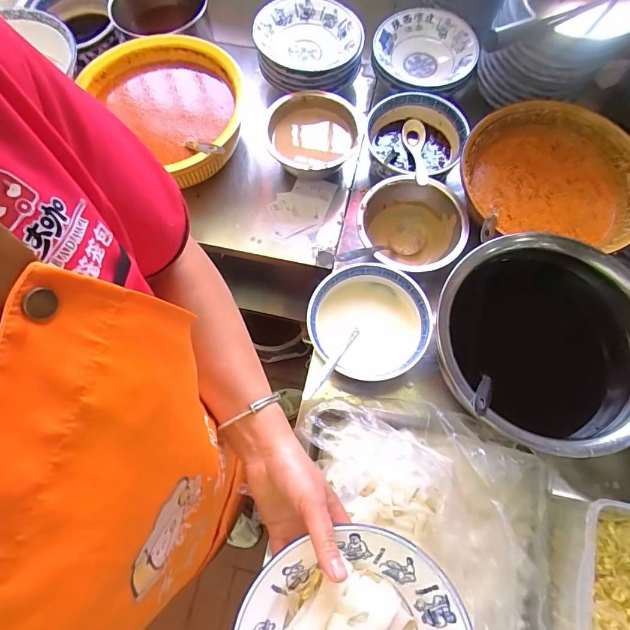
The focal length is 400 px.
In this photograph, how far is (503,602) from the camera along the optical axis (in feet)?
1.49

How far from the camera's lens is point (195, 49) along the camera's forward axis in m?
0.74

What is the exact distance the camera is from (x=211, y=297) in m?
0.39

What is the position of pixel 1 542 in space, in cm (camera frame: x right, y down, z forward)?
(-12.6, 9.1, 16.2)

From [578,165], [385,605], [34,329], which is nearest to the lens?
[34,329]

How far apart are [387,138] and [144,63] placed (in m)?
0.48

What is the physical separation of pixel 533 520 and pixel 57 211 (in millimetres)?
602

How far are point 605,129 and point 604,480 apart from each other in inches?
22.59

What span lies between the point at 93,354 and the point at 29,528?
0.08 metres

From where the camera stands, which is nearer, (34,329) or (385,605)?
(34,329)

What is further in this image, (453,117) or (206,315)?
(453,117)

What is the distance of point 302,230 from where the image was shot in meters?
0.74

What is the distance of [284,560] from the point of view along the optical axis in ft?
1.16

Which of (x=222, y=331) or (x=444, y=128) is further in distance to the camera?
(x=444, y=128)

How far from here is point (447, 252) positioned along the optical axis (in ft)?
2.16

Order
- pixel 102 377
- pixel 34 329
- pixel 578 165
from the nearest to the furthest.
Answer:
pixel 34 329, pixel 102 377, pixel 578 165

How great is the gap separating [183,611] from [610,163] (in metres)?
1.70

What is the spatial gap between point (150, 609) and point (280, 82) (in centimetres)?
82.4

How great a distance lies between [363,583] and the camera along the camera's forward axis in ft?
1.18

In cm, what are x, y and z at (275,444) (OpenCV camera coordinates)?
(-3.8, 12.4, 38.7)

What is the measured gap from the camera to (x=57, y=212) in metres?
0.18

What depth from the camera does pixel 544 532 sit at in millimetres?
528

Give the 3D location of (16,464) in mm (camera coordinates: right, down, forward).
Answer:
(-122, 61, 165)
